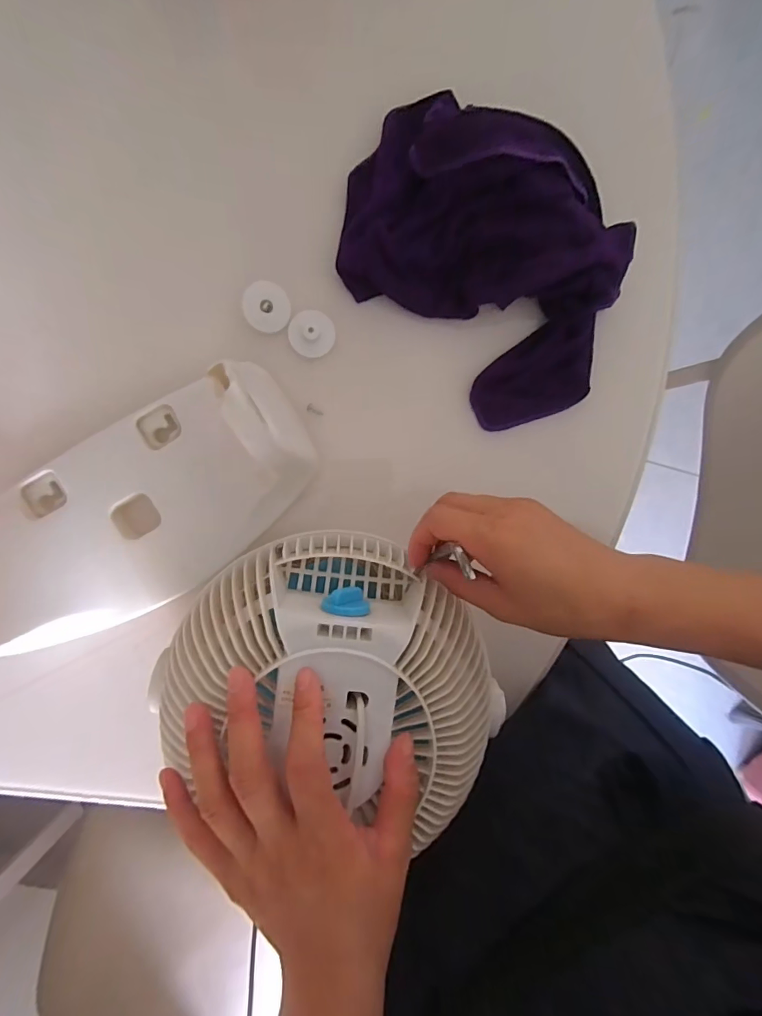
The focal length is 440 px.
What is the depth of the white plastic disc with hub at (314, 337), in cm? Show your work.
Opposite edges: (311, 309), (311, 359)
Physical size ≈ 3.9 cm
Size in pixels = 359 - 309 = 50 px
Depth = focal length · physical size / size in pixels = 440 · 3.9 / 50 = 34.3 cm
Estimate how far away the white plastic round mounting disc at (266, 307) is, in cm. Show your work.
Opposite edges: (266, 280), (266, 334)
Physical size ≈ 4.1 cm
Size in pixels = 334 - 280 = 54 px
Depth = focal length · physical size / size in pixels = 440 · 4.1 / 54 = 33.4 cm
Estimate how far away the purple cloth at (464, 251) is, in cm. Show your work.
Opposite edges: (355, 166), (586, 397)
Physical size ≈ 25.1 cm
Size in pixels = √((586 - 355)² + (397 - 166)²) = 327 px
Depth = focal length · physical size / size in pixels = 440 · 25.1 / 327 = 33.8 cm
